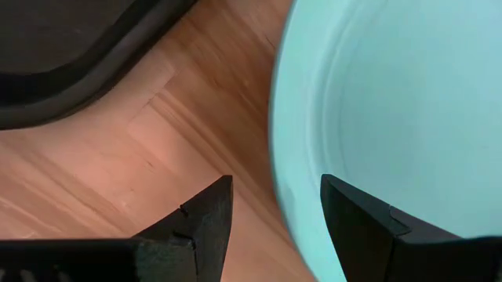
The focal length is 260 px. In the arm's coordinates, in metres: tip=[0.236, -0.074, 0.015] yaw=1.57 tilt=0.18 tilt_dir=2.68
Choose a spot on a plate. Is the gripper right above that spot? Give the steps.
Plate: pixel (386, 101)
Spot straight below the gripper: (280, 184)
Error right in the picture ≈ 0.063 m
Error up in the picture ≈ 0.034 m
Picture right, in the arm's axes = (cos(yaw), sin(yaw)) = (cos(1.57), sin(1.57)) = (0.001, 1.000)
Picture up, in the arm's axes = (-sin(yaw), cos(yaw)) = (-1.000, 0.001)
Move = error right * picture right + error up * picture up = 0.063 * (0.001, 1.000) + 0.034 * (-1.000, 0.001) = (-0.034, 0.063) m
Target = tip + move = (0.236, -0.074) + (-0.034, 0.063) = (0.202, -0.011) m
Distance to move = sqrt((-0.034)^2 + 0.063^2) = 0.072 m
Lined up (within 0.02 m)? 0.072 >= 0.02, so no
